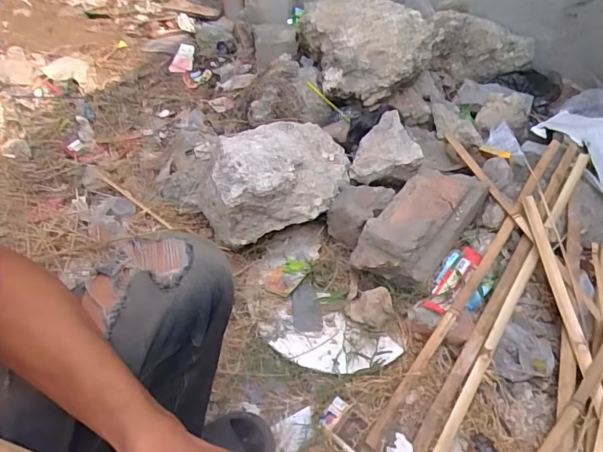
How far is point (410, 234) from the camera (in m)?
0.932
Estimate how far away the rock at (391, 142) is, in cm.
112.9
